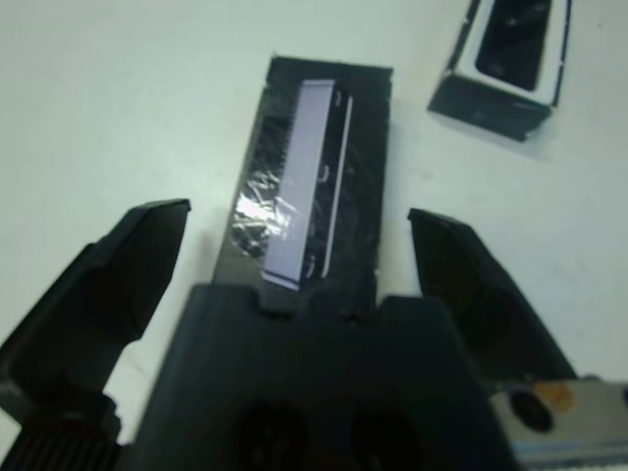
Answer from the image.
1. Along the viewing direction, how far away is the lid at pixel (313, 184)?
The image puts the lid at pixel (313, 184) at a depth of 0.114 meters.
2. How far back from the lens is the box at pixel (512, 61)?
The box at pixel (512, 61) is at a depth of 0.140 meters.
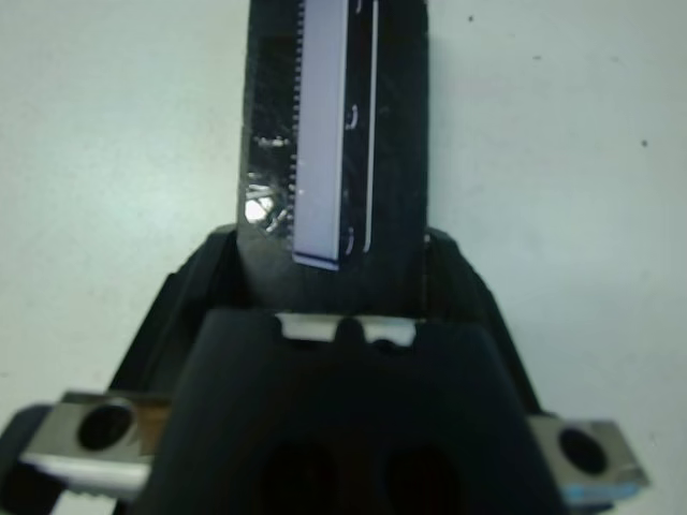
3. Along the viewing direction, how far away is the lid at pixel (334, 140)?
The image puts the lid at pixel (334, 140) at a depth of 0.099 meters.
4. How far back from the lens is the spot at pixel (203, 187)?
The spot at pixel (203, 187) is at a depth of 0.123 meters.
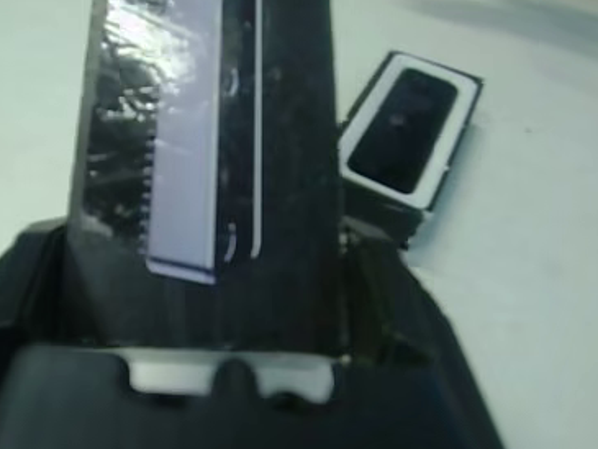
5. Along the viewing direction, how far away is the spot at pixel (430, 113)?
The image puts the spot at pixel (430, 113) at a depth of 0.266 meters.
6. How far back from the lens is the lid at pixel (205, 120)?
The lid at pixel (205, 120) is at a depth of 0.106 meters.
